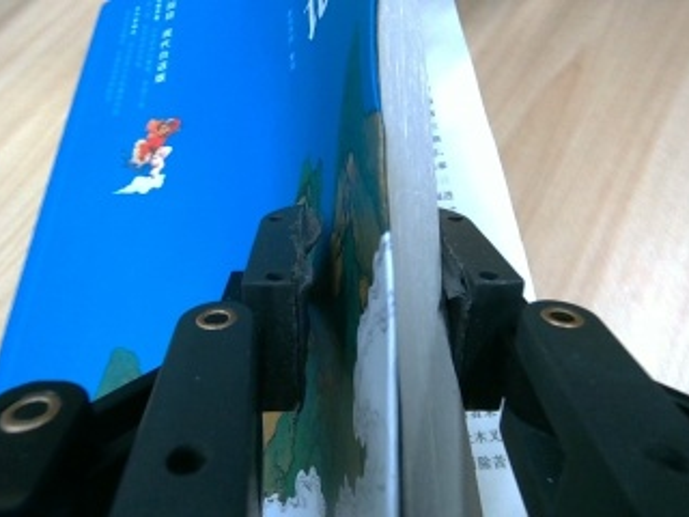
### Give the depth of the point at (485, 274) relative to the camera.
0.081 metres

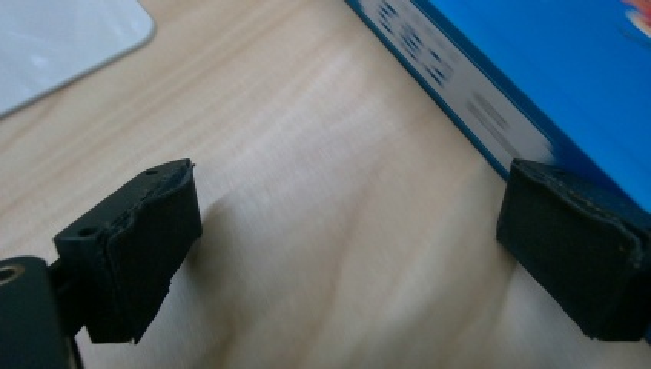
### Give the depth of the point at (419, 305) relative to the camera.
0.090 metres

